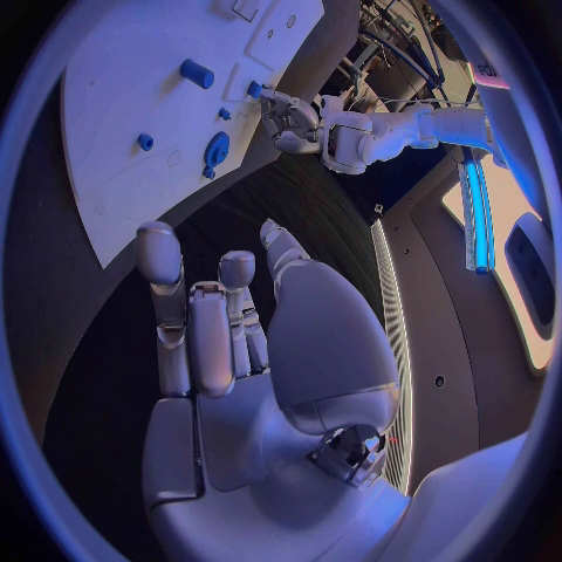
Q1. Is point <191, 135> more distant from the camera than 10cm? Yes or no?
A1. Yes.

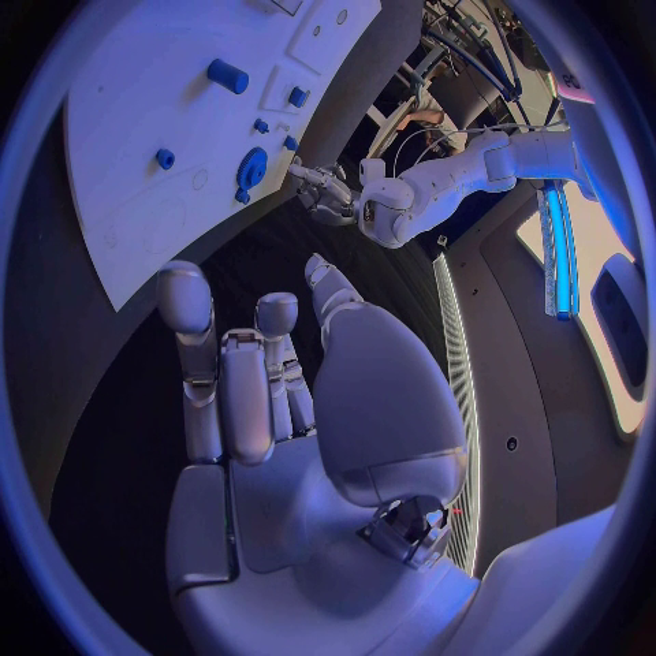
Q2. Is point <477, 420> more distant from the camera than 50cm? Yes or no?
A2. Yes.

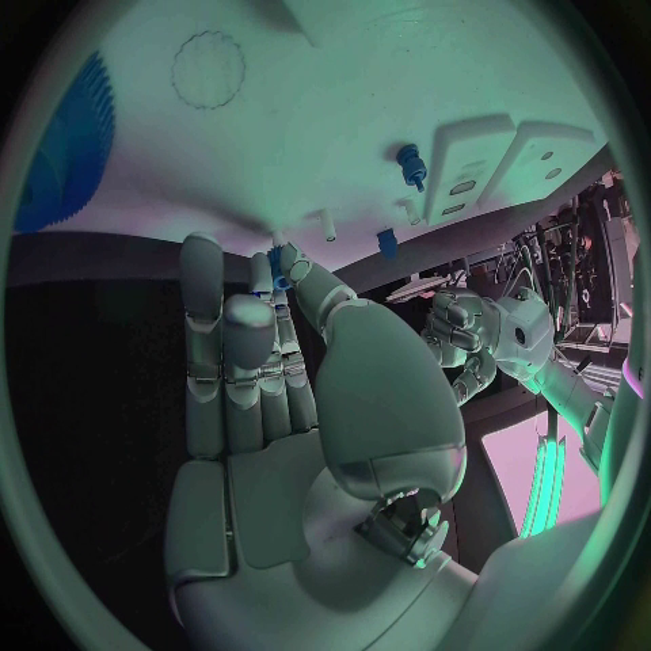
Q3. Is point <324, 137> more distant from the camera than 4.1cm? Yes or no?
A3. Yes.

